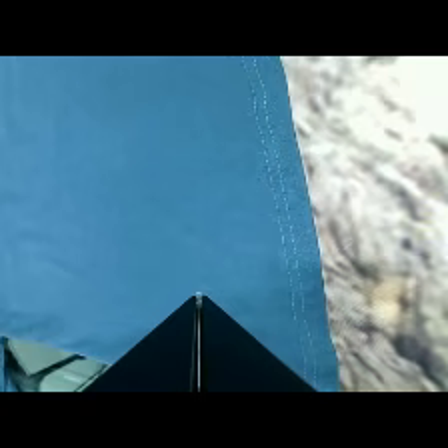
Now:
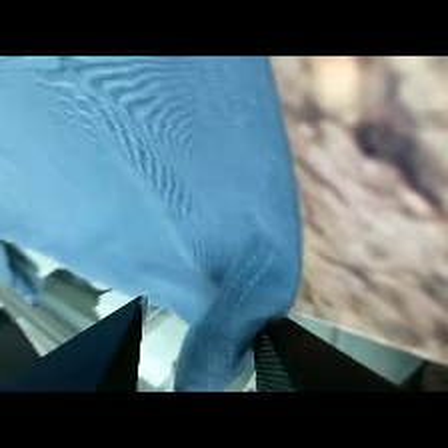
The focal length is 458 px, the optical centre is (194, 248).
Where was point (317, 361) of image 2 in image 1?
on the gripper
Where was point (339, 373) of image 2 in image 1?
on the gripper
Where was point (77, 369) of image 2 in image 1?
on the gripper
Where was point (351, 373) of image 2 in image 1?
on the gripper
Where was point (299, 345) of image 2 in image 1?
on the gripper
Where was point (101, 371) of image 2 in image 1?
on the gripper
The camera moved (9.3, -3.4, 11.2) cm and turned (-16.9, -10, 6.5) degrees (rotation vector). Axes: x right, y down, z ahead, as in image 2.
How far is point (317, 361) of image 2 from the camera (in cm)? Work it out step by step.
In image 1: it moves with the camera, so can't triangulate
Depth ≈ 13.8 cm
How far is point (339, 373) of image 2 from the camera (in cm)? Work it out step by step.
In image 1: it moves with the camera, so can't triangulate
Depth ≈ 13.1 cm
